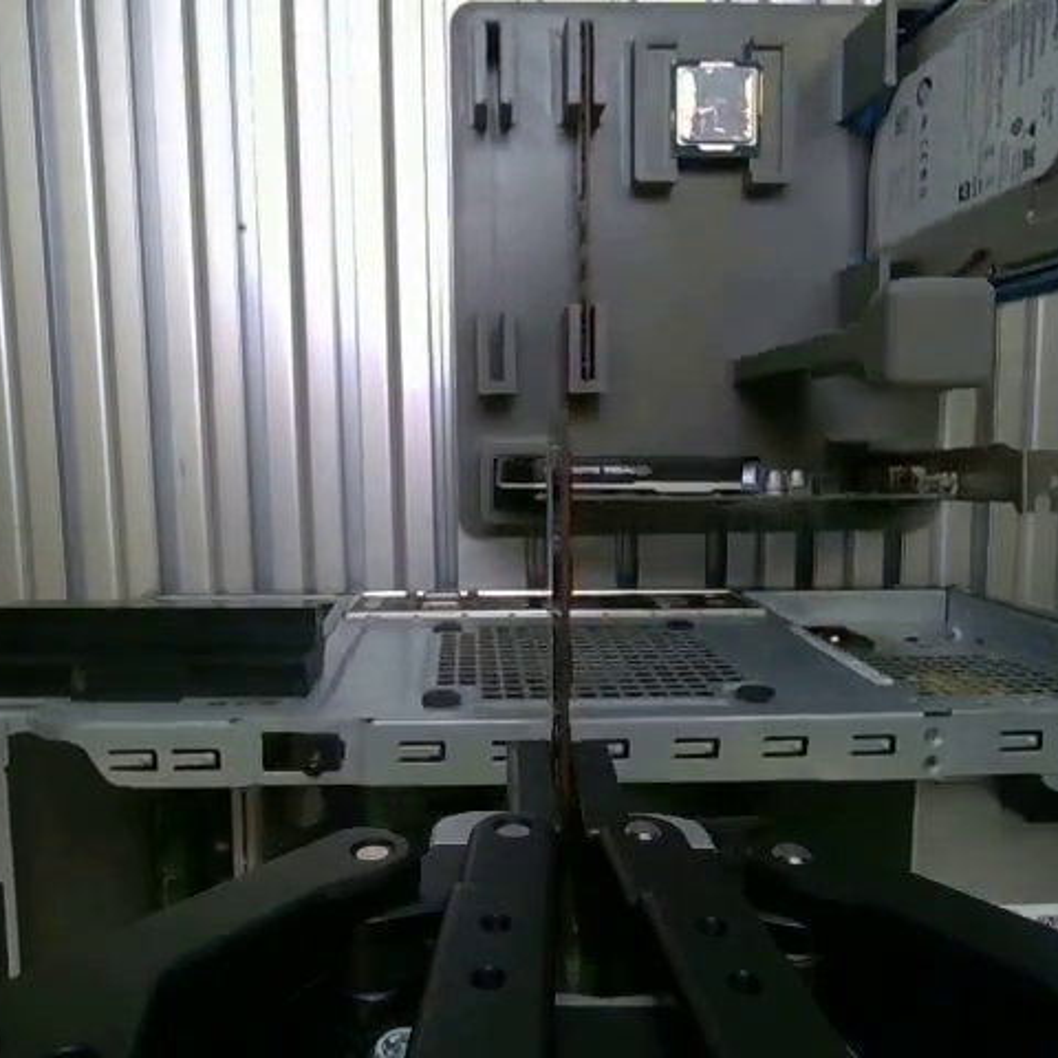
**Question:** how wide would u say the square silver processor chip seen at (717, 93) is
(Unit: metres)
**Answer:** about 0.033 m

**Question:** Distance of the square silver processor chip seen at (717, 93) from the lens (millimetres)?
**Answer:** about 337 mm

